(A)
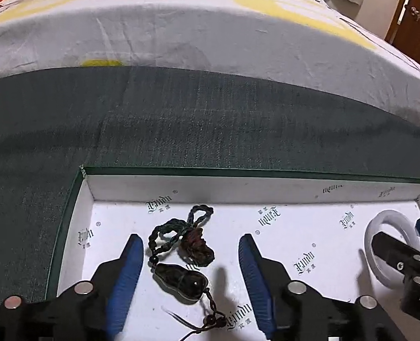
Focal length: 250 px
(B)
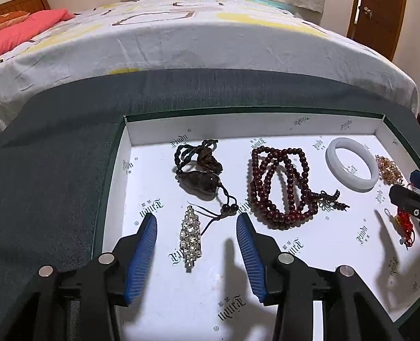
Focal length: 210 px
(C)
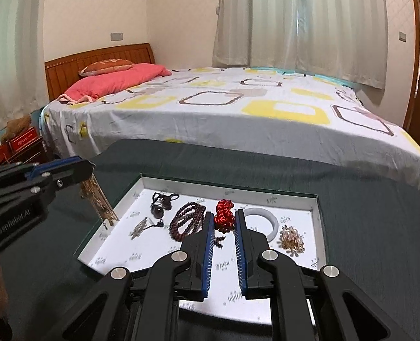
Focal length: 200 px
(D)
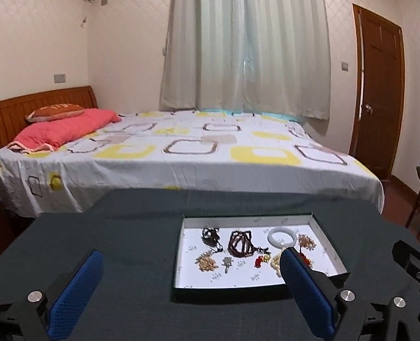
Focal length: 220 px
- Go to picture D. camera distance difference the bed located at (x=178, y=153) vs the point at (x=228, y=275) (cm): 45.3
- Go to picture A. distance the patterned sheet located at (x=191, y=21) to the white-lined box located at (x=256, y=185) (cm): 26.0
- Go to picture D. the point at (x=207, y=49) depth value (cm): 175.2
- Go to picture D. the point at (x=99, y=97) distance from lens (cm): 205.0
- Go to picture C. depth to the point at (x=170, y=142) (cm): 58.7
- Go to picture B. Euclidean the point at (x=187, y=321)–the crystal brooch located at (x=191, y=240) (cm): 5.5
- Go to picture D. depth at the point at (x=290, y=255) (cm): 9.9
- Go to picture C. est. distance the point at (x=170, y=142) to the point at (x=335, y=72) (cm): 156.1
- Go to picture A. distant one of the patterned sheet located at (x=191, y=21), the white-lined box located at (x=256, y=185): patterned sheet
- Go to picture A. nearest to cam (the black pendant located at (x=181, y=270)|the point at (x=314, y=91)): black pendant located at (x=181, y=270)
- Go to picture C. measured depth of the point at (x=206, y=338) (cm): 15.8
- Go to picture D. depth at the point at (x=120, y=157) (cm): 77.5
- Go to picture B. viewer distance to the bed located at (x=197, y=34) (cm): 33.4
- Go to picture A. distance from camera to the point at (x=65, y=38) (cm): 29.4
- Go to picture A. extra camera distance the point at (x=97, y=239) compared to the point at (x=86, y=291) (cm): 7.1
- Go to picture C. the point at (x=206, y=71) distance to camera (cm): 155.8
